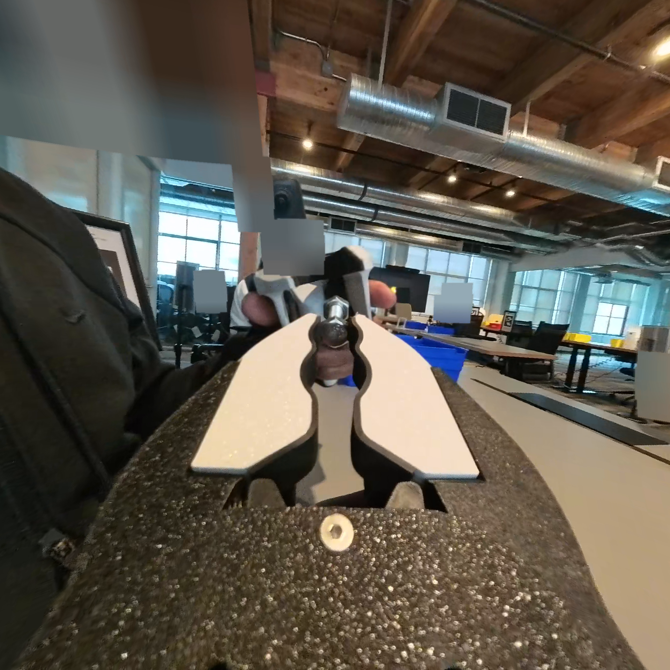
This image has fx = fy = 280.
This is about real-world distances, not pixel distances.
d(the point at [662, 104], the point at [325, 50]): 3.23 meters
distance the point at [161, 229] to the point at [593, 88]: 6.13 meters
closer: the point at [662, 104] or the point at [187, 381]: the point at [187, 381]
